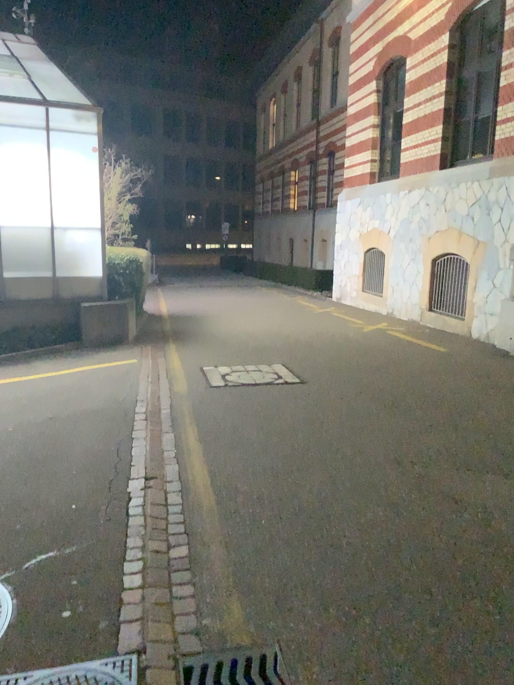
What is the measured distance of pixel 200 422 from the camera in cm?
488

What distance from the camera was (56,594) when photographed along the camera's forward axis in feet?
8.30

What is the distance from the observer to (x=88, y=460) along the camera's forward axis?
407 centimetres

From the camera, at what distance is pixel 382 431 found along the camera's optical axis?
184 inches

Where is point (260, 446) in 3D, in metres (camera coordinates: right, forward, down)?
(0.03, 4.36, 0.86)

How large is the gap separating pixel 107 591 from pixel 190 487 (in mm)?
1138

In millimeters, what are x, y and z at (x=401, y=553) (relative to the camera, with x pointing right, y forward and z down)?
(734, 2867, 1104)

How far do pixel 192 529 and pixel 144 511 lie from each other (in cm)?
35

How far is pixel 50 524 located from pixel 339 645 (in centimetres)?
176

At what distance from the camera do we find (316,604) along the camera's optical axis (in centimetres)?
247

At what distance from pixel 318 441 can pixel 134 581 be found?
215cm

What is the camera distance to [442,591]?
256cm

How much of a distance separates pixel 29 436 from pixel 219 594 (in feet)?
8.82

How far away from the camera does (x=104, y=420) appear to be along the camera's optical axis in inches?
195

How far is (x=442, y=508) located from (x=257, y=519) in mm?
1089

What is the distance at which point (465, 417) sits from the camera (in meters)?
4.95

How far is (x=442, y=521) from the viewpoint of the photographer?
3.18m

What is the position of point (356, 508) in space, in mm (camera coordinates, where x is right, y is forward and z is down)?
(590, 3352, 1022)
